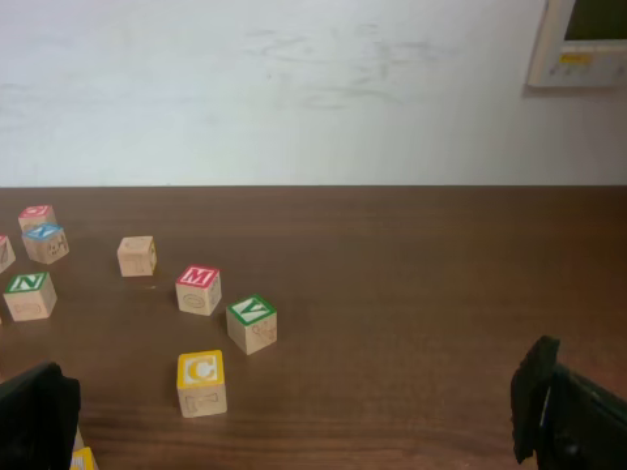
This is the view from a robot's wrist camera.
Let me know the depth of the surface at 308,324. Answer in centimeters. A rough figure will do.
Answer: Roughly 37 cm from the viewpoint.
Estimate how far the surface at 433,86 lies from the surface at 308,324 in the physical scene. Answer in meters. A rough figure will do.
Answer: It's about 0.38 m.
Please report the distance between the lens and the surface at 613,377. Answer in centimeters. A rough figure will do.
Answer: I'd estimate 34 cm.
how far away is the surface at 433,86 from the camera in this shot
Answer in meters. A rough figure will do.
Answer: Its depth is about 0.57 m.
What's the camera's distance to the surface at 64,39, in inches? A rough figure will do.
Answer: Roughly 20 in from the viewpoint.
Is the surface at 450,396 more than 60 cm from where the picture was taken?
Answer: nope
